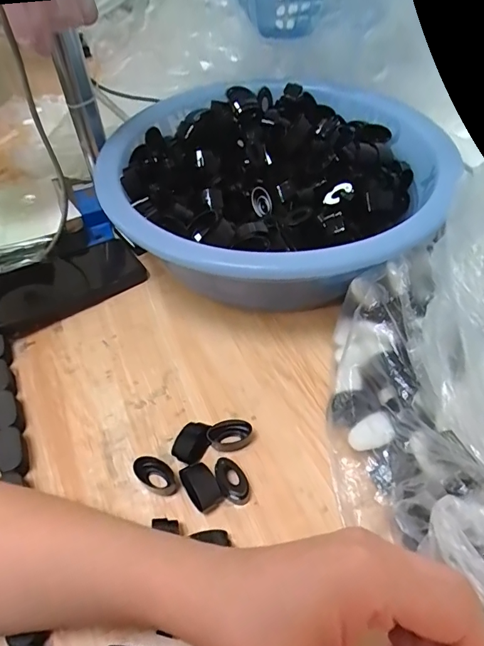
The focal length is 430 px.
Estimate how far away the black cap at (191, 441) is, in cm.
33.6
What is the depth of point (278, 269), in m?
0.426
